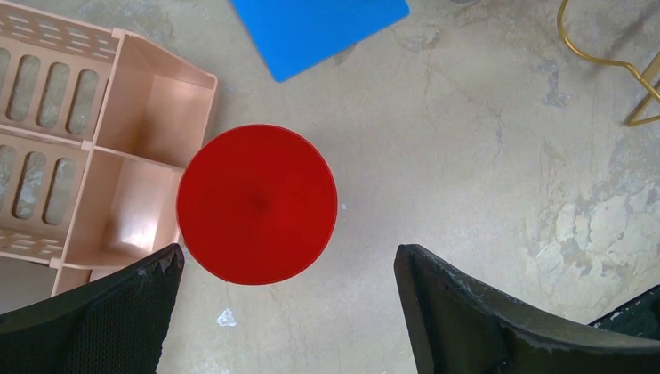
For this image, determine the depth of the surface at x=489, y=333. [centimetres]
8.2 centimeters
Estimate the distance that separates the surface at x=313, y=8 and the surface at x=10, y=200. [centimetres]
31.9 centimeters
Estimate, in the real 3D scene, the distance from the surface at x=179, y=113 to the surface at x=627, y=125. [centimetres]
49.1 centimeters
